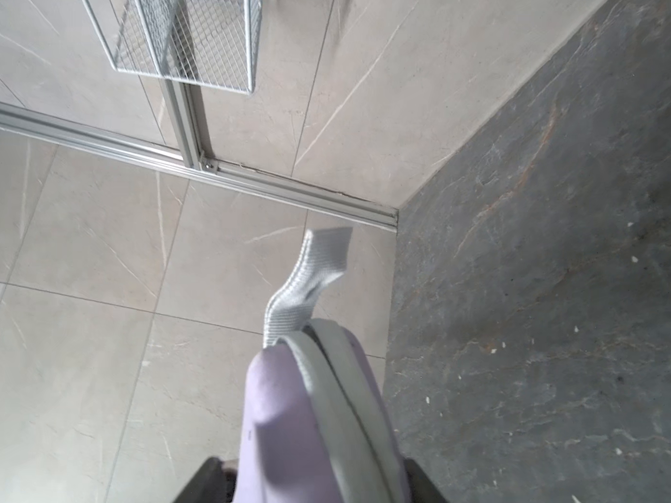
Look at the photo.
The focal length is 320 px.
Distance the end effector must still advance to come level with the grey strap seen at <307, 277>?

1.6 cm

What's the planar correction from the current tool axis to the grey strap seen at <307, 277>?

left: 0.2 cm; up: 5.1 cm

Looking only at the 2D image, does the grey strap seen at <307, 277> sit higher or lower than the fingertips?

higher

